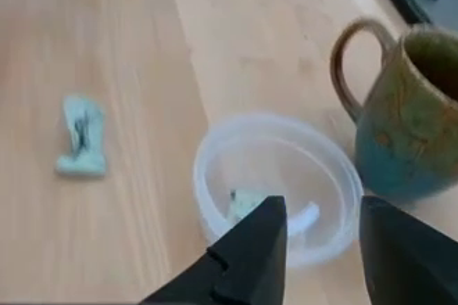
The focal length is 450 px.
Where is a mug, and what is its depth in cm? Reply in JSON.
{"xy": [446, 108], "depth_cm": 26.5}
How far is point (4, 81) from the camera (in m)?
0.312
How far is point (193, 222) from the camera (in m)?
0.283
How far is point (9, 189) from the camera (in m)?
0.259
